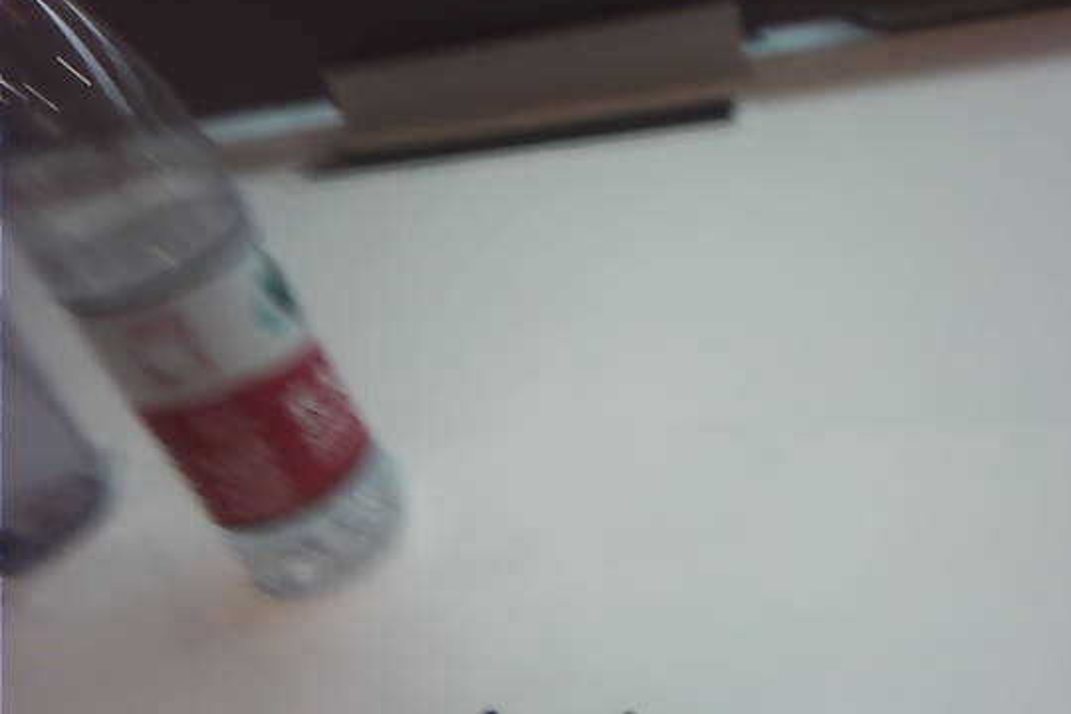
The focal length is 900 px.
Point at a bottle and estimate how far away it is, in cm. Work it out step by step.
Location: (207, 352)
Opposite edges: (80, 329), (250, 216)
Size in pixels = √((250 − 80)² + (329 − 216)²) = 204 px
True size ≈ 6.0 cm
Distance from the camera = focal length × true size / size in pixels = 900 × 6.0 / 204 = 26.5 cm
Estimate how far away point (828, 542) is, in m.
0.299
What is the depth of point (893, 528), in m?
0.297
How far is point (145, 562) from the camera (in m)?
0.379
